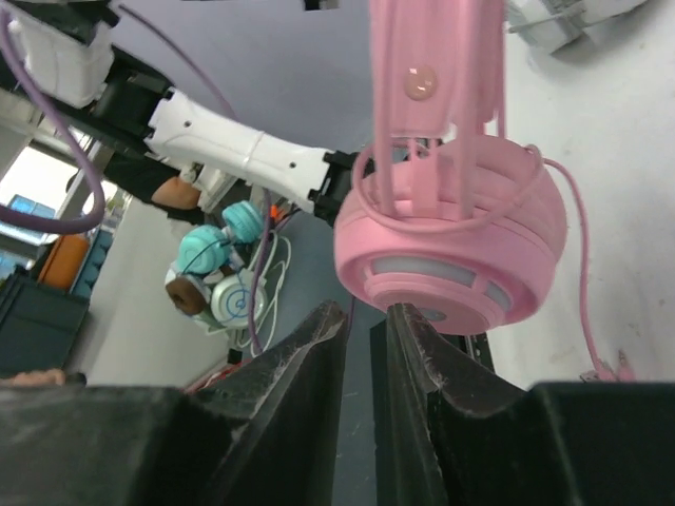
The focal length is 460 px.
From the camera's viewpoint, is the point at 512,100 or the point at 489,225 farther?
the point at 512,100

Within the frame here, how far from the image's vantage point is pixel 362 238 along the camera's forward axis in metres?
0.187

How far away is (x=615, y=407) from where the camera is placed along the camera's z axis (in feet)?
0.103

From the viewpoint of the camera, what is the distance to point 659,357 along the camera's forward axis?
0.301 metres

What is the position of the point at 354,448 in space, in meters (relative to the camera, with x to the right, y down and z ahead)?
(0.021, 0.222, 0.519)

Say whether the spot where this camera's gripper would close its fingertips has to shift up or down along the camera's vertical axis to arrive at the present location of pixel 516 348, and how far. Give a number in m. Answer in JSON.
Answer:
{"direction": "down", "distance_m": 0.068}

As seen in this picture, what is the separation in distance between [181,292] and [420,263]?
0.708 m

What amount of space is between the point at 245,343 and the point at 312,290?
201 mm

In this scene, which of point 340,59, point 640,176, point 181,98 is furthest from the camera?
point 340,59

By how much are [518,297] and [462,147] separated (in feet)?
0.250

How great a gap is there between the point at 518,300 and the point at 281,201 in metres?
0.900

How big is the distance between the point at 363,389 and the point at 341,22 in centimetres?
51.9

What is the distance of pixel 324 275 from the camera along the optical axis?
75.1cm

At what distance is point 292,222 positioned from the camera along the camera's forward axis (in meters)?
0.962

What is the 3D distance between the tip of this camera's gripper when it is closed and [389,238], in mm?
40

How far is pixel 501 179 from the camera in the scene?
6.63 inches

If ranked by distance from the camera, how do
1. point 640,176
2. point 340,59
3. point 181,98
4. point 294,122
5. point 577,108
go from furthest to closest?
point 294,122, point 340,59, point 181,98, point 577,108, point 640,176

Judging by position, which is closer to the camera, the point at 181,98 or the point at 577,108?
the point at 577,108

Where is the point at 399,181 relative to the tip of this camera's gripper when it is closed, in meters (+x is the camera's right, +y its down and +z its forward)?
(0.014, -0.044, 0.020)

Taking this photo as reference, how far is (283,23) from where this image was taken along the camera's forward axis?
677mm

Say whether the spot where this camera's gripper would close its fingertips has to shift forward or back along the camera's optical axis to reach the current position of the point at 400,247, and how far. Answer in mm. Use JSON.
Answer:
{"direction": "forward", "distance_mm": 29}

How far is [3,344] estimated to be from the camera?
1894 millimetres

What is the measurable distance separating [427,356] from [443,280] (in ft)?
0.310

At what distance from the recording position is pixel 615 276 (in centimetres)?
35.1

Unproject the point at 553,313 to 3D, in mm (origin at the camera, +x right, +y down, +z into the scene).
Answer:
(188, 53, 384)

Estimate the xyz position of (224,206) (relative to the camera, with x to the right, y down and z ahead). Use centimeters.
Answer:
(-36.6, -15.3, 153.0)
